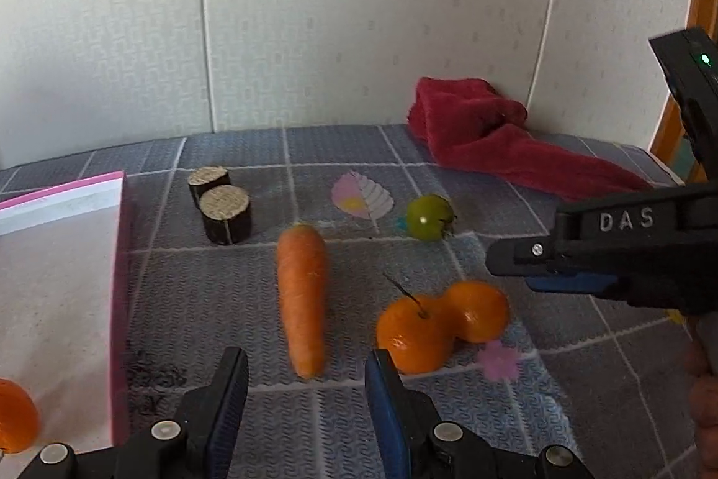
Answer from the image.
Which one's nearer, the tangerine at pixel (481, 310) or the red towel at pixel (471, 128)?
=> The tangerine is closer to the camera.
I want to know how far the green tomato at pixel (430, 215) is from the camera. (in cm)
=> 24.1 cm or so.
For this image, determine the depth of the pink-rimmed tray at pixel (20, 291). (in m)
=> Somewhere near 0.214 m.
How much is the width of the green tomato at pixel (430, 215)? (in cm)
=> Looks like 3.5 cm.
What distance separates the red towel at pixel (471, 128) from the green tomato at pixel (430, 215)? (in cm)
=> Somewhere around 12.8 cm.
